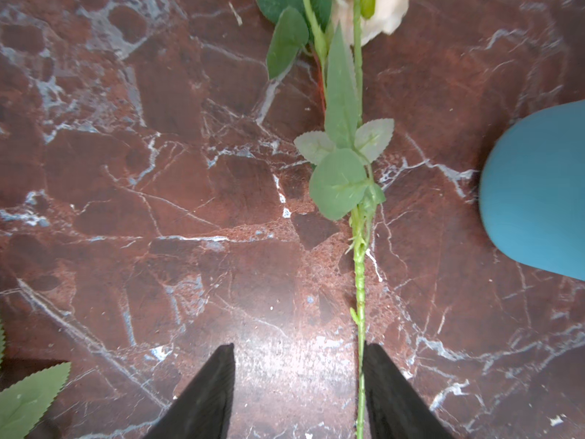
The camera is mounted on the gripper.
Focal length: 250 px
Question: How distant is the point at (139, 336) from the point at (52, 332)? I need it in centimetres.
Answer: 5.2 cm

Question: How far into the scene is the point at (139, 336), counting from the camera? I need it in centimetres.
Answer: 16.4 cm

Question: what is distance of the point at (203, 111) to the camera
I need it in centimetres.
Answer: 14.9 cm

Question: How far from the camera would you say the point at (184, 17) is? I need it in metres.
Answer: 0.142 m

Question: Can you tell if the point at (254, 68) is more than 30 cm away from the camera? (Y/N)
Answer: N

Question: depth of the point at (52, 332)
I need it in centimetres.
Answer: 15.9 cm

